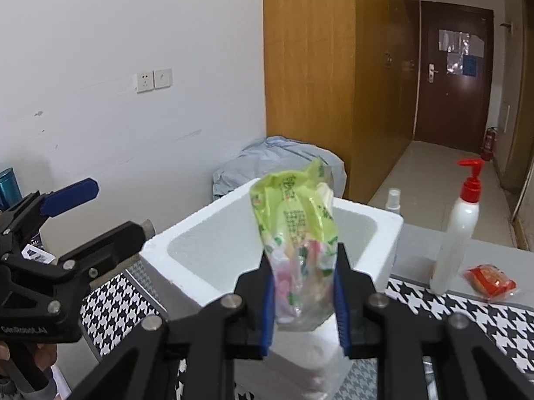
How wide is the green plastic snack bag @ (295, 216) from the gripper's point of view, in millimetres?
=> Best guess: 30 millimetres.
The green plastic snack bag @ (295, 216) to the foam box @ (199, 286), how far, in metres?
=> Just about 0.101 metres.
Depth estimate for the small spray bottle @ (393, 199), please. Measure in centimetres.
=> It's about 36.7 centimetres away.
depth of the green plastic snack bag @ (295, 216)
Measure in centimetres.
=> 11.5 centimetres from the camera.
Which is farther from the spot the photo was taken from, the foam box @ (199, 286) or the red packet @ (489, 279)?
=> The red packet is more distant.
